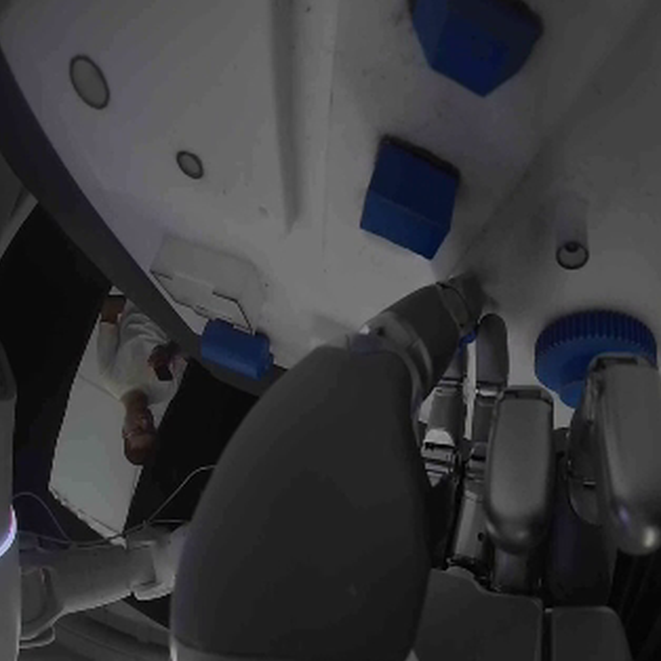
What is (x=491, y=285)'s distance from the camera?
0.307 feet

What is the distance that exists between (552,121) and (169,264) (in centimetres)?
17.8

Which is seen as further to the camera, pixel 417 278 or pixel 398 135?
pixel 417 278

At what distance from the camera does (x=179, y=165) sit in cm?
9.7

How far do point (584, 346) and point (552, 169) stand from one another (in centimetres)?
5.8

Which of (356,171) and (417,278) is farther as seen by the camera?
(417,278)

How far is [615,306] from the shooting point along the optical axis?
6.6cm

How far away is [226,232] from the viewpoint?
139 mm

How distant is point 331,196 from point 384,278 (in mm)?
41

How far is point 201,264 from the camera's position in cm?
15.5

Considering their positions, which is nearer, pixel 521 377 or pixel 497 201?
pixel 497 201

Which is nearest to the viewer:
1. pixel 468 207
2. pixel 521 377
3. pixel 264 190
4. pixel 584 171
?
pixel 584 171

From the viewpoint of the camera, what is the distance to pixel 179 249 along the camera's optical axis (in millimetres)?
158

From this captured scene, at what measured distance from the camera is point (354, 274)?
121 mm

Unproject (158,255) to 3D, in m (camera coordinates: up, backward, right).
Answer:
(0.039, -0.158, -0.103)

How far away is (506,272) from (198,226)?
0.468 ft

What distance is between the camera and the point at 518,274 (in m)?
0.08

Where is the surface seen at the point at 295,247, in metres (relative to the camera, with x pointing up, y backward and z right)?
(0.030, -0.127, -0.016)

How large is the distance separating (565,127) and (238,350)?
229 millimetres

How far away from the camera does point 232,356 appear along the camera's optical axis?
0.23 metres

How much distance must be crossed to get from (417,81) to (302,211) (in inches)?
2.48

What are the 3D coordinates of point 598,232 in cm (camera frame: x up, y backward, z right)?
(2.6, -5.4, 7.1)

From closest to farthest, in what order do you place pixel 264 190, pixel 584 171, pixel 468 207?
pixel 584 171
pixel 468 207
pixel 264 190
